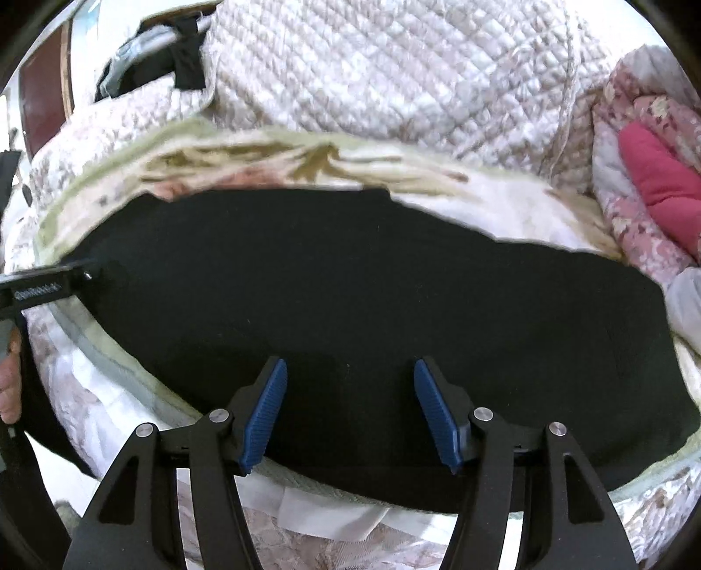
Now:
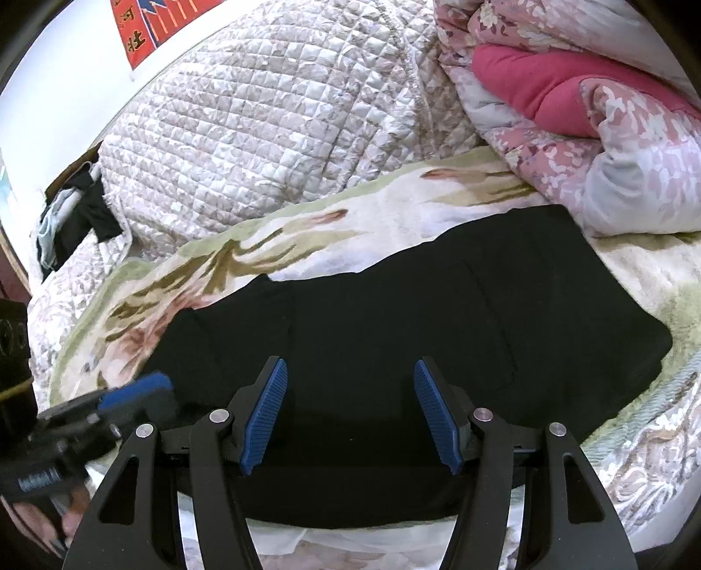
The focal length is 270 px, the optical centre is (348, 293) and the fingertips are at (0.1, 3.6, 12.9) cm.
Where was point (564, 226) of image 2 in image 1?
[659, 300]
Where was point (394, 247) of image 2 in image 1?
[520, 236]
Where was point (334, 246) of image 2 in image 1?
[463, 202]
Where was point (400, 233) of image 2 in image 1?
[525, 227]
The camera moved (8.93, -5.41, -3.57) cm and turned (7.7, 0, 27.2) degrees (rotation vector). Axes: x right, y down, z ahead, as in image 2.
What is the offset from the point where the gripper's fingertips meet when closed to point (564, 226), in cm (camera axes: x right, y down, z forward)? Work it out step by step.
Same point in image 1: (659, 300)
Lens distortion: too large to triangulate
Depth by eye ≈ 15.3 cm
Right of the camera ≈ 16.5 cm
Down from the camera ≈ -5.2 cm
From the fingertips = (right, down, depth) - fingertips = (16.5, -5.2, 15.3) - (0.1, 3.6, 12.9) = (16.4, -8.8, 2.4) cm
Between the fingers? no
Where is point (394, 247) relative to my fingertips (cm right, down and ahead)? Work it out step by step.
Same point in image 1: (520, 236)
Lens distortion: too large to triangulate
Depth by eye ≈ 27.8 cm
Right of the camera = (x - centre x) · depth / focal length = (394 - 348) · 27.8 / 270 = 4.7 cm
Down from the camera = (y - centre y) · depth / focal length = (247 - 293) · 27.8 / 270 = -4.7 cm
From the fingertips = (right, down, depth) - fingertips = (4.7, -4.7, 27.8) - (0.1, 3.6, 12.9) = (4.6, -8.3, 14.9) cm
Between the fingers? no
